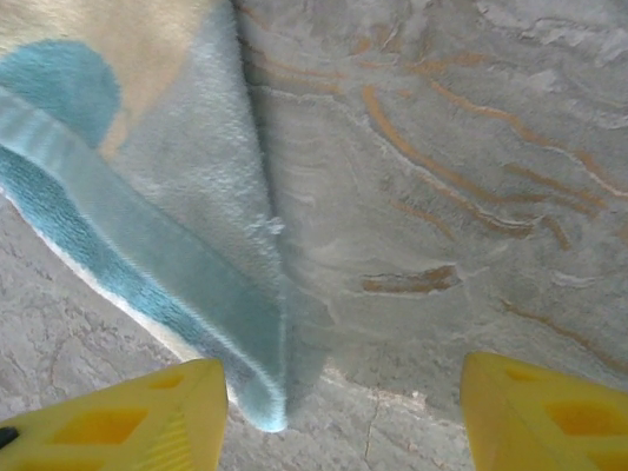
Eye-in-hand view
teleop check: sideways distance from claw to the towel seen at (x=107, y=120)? Left 63 mm.
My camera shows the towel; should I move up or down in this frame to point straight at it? Up.
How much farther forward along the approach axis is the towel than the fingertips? Approximately 52 mm.
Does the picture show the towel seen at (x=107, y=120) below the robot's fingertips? No.
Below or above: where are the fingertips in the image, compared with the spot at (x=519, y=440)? Above.
